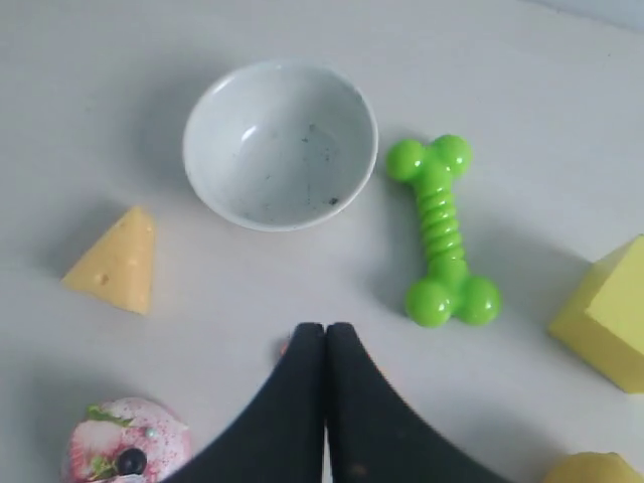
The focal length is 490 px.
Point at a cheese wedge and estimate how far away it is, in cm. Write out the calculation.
Position in the image: (113, 272)
Edges: (103, 299), (140, 207)
Size in the image = sqrt((140 - 103)**2 + (299 - 207)**2) = 99 px
True size ~ 6.4 cm
Depth = focal length * true size / size in the image = 490 * 6.4 / 99 = 31.7 cm
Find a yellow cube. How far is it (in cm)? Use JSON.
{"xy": [600, 322], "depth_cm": 27.0}
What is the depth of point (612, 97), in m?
0.385
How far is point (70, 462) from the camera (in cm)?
26.6
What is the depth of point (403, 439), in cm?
7.1
